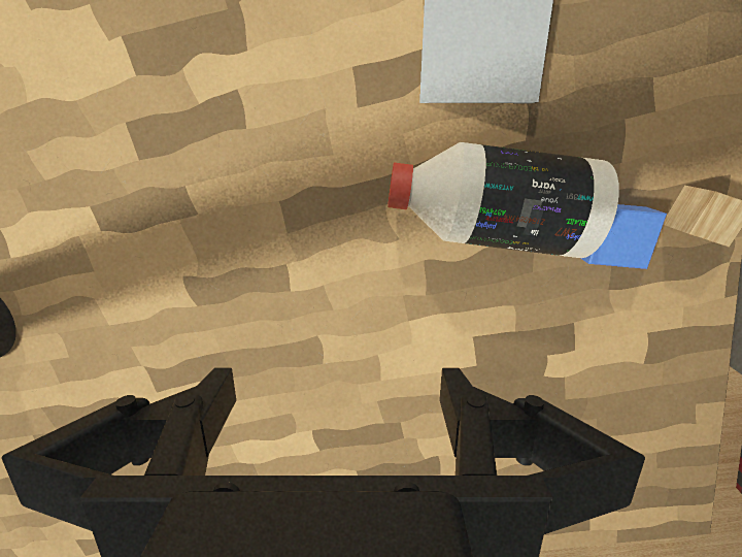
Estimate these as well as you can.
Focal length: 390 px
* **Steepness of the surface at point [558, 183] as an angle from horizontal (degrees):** 32
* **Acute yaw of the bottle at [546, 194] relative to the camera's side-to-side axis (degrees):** 7
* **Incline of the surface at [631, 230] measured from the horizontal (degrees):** 0
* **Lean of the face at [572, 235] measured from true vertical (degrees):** 67
